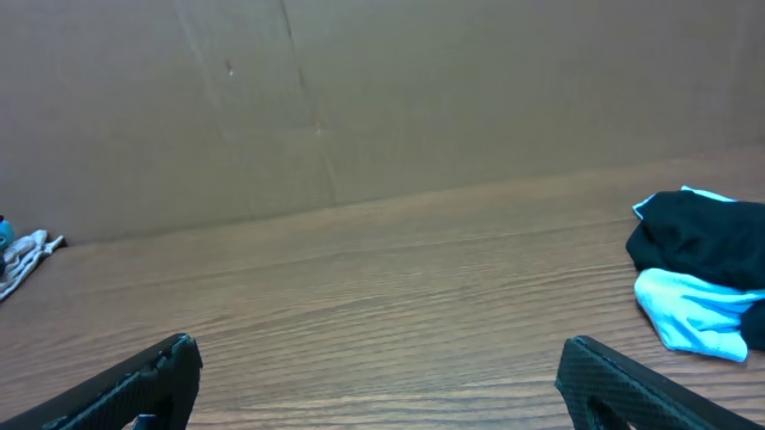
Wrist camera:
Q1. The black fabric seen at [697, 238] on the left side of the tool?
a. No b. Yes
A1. a

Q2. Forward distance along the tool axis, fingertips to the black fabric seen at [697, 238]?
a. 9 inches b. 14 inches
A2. a

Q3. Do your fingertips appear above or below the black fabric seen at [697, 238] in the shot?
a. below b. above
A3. a

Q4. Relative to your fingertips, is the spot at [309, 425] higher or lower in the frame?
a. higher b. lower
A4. b

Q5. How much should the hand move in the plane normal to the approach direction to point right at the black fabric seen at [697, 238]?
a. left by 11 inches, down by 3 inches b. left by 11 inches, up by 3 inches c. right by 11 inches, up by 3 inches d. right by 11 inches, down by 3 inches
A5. d

